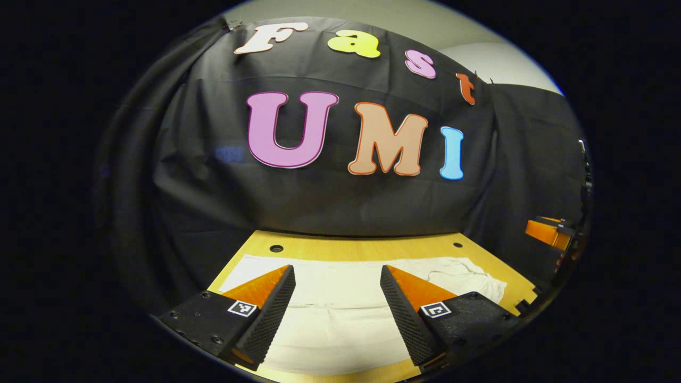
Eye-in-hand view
Q1. Is point (363, 213) more than 30 centimetres from where the picture was taken?
A1. Yes

Q2. Which of point (281, 115) or point (384, 198) is the shorter distance from the camera?
A2. Point (281, 115)

Q3. How far from point (392, 224) is point (285, 188)?
A3. Approx. 46.3 centimetres

Q4. How much distance separates the camera from point (392, 224)?
A4. Approx. 68.9 centimetres

Q5. is point (285, 188) further away than 36 centimetres from cam
A5. Yes

Q6. How far into the scene is point (406, 85), counting from the camera?
A6. Approx. 50.7 centimetres

Q7. Can you estimate how far point (406, 85) is from point (363, 213)?
A7. Approx. 62.2 centimetres

